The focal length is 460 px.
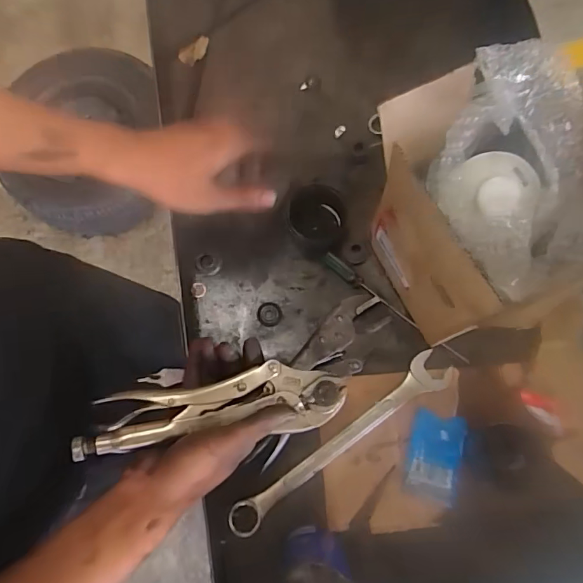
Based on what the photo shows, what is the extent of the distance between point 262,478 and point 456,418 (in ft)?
0.69

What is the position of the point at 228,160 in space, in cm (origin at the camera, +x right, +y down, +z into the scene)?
(-5.2, -10.9, 38.3)

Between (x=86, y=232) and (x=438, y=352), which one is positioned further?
(x=86, y=232)

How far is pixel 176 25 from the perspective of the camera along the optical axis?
587 mm

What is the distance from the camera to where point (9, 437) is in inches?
12.94

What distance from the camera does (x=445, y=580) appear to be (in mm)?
435

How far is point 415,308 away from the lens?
470 mm

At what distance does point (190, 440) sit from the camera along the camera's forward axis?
351 millimetres

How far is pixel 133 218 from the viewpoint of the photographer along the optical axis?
144.5cm

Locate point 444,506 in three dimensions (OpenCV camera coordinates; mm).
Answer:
(153, 214, 460)

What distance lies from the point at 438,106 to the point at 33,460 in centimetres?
41.6

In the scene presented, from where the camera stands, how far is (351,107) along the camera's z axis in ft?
1.85

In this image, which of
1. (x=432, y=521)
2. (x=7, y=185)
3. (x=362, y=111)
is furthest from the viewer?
(x=7, y=185)

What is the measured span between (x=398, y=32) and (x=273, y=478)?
55.7cm

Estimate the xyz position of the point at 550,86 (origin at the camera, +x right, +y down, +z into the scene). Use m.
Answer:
(0.181, -0.144, 0.323)

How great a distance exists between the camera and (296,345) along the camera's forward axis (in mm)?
504

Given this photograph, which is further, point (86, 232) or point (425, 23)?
point (86, 232)

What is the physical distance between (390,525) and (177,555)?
1.00m

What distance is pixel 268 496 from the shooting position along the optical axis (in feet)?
1.52

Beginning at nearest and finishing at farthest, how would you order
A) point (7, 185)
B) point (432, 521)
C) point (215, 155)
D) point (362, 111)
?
point (215, 155) → point (432, 521) → point (362, 111) → point (7, 185)

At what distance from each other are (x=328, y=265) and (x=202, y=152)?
0.20m

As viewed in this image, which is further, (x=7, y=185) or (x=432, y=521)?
(x=7, y=185)

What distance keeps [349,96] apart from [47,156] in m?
0.36
